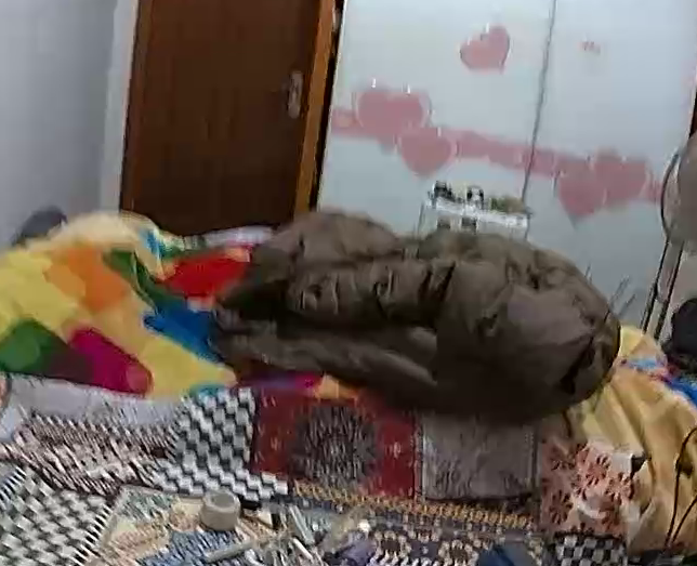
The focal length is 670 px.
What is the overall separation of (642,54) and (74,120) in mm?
2352

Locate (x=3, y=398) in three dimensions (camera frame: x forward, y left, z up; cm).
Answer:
(82.9, 47.8, -15.5)

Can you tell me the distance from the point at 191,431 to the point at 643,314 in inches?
85.45

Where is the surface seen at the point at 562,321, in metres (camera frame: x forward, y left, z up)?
(0.747, -0.250, -0.039)

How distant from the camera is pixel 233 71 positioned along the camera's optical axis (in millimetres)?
2953

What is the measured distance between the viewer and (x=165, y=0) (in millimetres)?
2859

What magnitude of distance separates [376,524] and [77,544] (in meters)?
0.304

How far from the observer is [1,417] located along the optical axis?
2.631 feet

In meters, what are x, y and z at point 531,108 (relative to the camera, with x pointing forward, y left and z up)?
(2.421, -0.711, 0.669)

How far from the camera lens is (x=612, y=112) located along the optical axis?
2.425 metres

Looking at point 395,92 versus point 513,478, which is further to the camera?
point 395,92

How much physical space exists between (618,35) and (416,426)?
7.118 ft

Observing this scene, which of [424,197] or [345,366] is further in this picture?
[424,197]

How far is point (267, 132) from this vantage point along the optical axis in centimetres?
302.1

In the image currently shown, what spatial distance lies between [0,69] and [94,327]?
4.781ft

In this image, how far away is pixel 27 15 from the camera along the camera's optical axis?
6.563ft

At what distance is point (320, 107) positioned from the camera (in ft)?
7.896

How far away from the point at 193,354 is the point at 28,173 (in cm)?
169.2

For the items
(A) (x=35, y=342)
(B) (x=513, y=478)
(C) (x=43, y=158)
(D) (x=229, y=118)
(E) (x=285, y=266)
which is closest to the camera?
(B) (x=513, y=478)

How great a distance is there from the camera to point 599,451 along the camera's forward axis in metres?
0.787

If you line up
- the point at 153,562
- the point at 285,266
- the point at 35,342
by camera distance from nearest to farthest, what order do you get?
1. the point at 153,562
2. the point at 35,342
3. the point at 285,266

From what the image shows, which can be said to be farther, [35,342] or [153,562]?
[35,342]

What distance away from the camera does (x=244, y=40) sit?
290.7cm
